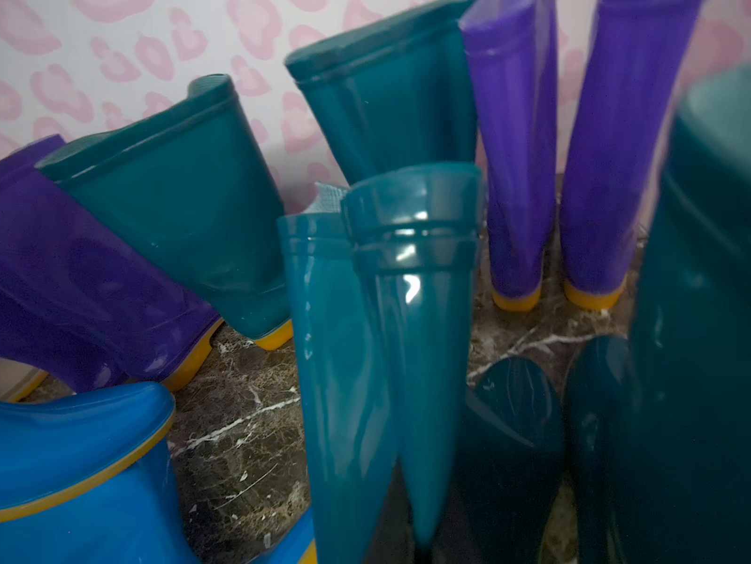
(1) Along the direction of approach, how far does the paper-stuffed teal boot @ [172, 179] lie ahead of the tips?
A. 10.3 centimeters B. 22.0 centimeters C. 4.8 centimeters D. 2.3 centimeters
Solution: B
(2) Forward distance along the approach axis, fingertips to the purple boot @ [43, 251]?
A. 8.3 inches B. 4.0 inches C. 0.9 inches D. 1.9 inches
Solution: A
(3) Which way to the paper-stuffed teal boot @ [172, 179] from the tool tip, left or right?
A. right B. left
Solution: B
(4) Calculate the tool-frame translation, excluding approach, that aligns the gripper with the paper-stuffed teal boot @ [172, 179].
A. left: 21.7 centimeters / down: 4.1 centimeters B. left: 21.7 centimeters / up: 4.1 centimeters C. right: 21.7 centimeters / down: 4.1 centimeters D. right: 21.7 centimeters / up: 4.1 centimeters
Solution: B
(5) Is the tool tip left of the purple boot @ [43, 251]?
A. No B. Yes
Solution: A
